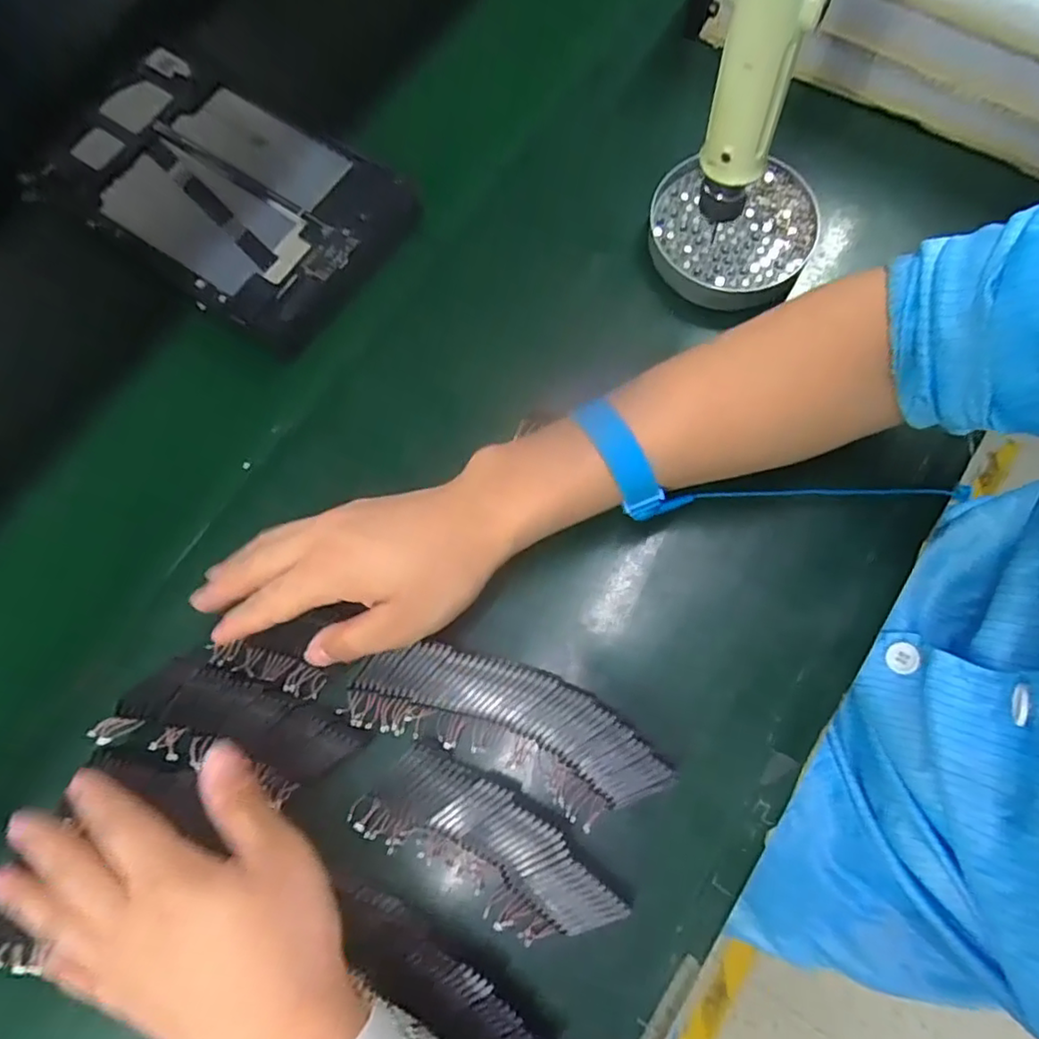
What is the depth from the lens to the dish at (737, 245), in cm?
42.3
